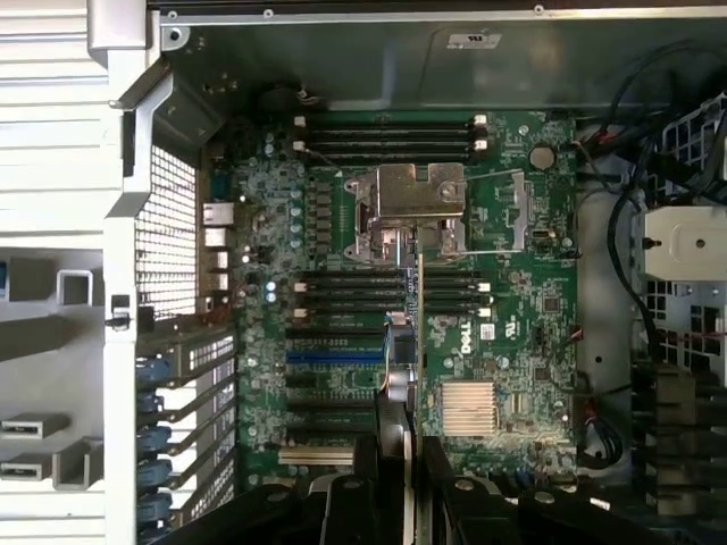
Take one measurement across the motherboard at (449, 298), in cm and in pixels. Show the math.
Actual size ≈ 29.3 cm
Opposite edges: (222, 301), (574, 297)
Size in the image = √((574 − 222)² + (301 − 297)²) = 352 px
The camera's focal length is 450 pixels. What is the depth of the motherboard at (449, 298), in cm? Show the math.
Depth = focal length × actual size ÷ size in the image = 450 × 29.3 ÷ 352 = 37.5 cm
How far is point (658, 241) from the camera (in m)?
0.29
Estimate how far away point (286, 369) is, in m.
0.38
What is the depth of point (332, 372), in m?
0.38
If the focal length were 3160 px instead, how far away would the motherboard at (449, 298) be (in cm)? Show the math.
Depth = focal length × actual size ÷ size in the image = 3160 × 29.3 ÷ 352 = 263.0 cm
